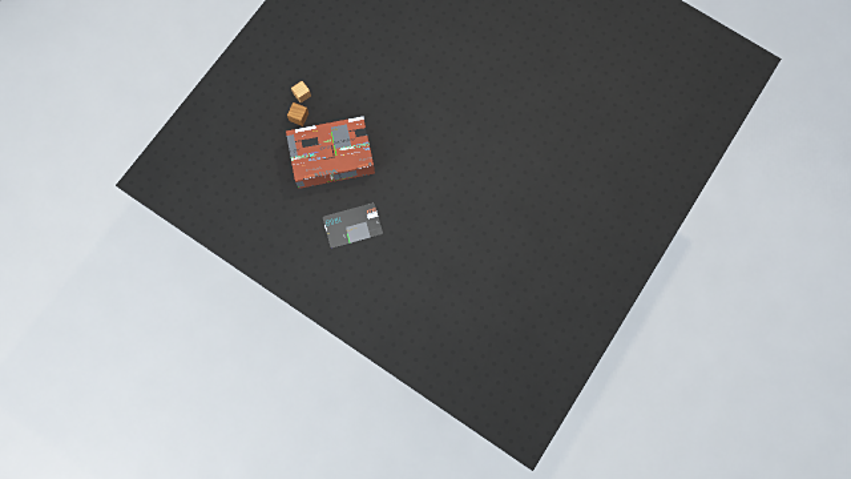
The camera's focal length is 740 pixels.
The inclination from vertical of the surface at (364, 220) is 90 deg.
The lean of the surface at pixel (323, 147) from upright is 90 deg.
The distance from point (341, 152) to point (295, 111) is 10.9 centimetres.
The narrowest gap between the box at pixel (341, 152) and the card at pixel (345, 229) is 4.8 centimetres.
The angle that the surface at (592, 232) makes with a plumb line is 90 deg.
